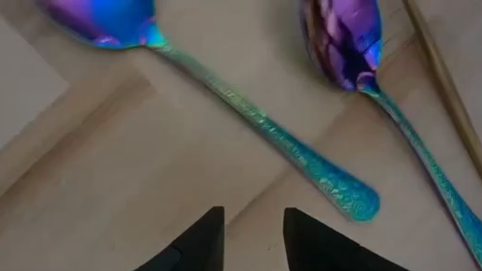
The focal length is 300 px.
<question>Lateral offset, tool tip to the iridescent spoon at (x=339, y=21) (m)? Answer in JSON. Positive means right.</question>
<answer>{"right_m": 0.035}</answer>
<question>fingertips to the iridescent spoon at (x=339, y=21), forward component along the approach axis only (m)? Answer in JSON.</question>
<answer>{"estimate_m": 0.044}</answer>
